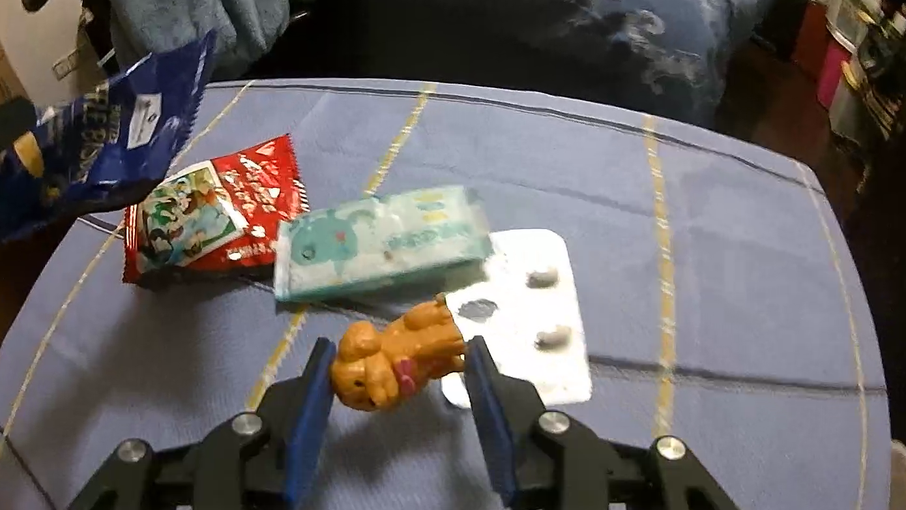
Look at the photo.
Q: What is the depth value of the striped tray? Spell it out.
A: no striped tray in view
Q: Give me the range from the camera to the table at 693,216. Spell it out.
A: one hundred eighty-one millimetres
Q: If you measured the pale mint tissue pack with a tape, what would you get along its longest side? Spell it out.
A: ninety-five millimetres
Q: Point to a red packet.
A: 211,216
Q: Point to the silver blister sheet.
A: 538,294
